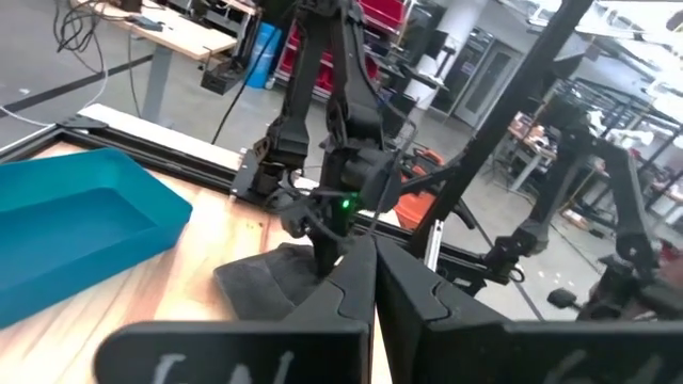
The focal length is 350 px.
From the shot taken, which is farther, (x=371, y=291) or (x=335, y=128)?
(x=335, y=128)

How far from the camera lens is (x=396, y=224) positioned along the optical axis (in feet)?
2.865

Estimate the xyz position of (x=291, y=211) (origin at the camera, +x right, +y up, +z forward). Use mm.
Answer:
(-74, -24, 493)

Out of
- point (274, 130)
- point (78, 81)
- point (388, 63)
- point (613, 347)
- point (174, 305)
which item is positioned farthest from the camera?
point (388, 63)

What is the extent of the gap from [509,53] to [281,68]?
3.065m

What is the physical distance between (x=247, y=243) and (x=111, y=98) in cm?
266.4

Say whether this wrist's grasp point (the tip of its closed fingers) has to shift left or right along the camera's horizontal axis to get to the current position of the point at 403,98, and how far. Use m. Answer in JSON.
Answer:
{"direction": "right", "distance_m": 0.728}

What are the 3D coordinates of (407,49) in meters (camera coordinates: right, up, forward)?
(0.799, 1.849, 4.372)

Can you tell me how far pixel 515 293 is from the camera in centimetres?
265.8

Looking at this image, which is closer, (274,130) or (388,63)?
(274,130)

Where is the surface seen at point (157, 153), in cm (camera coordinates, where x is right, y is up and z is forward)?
(-38.0, 8.6, 69.9)

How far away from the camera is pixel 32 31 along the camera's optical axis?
9.526ft

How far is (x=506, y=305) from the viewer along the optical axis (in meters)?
2.452

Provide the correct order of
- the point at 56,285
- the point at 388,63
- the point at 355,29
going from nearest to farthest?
the point at 56,285 → the point at 355,29 → the point at 388,63

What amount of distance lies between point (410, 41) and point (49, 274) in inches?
181.78

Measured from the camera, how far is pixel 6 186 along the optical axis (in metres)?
0.442

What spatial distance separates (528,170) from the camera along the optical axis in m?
4.873

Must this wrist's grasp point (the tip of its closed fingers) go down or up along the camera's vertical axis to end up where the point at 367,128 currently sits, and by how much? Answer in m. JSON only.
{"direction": "up", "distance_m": 0.112}

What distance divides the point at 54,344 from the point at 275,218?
39.9cm

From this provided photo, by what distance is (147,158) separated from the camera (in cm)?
66.3

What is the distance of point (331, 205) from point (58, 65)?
10.685 ft

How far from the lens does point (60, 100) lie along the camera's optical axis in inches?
90.48

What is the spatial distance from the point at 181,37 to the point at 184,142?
1.304m

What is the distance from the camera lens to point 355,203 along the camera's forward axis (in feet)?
1.535

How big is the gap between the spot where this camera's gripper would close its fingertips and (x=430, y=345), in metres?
0.051

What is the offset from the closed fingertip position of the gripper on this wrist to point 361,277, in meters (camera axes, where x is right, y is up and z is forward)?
(-0.006, 0.001, -0.033)

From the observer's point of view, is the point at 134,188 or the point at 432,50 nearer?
the point at 134,188
